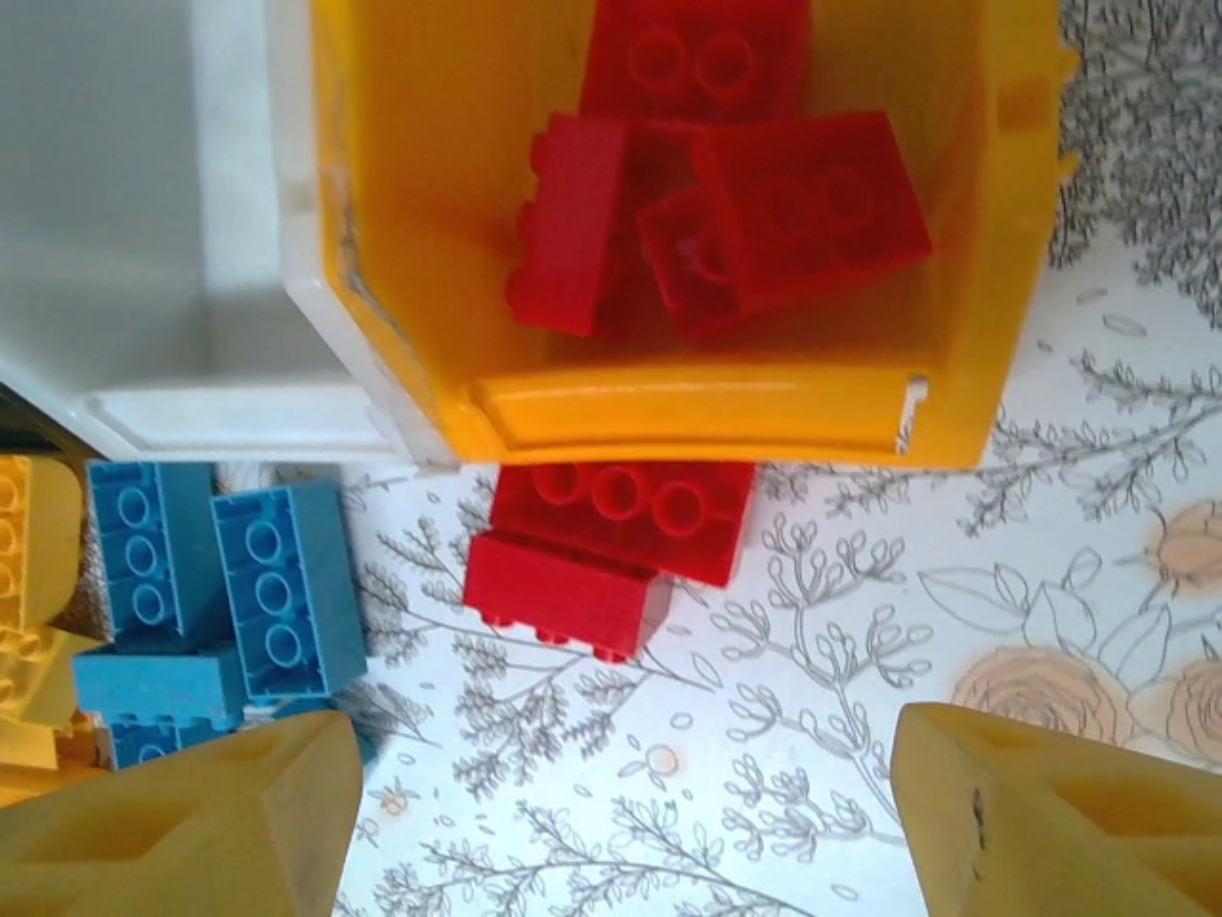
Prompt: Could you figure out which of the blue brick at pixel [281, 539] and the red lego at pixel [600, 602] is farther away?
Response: The blue brick.

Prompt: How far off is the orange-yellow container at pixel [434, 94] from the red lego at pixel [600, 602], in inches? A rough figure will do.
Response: ~5 inches.

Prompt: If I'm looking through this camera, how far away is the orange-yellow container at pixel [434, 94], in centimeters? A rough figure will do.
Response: ~16 centimeters.

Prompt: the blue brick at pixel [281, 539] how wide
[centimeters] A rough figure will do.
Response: ~4 centimeters.

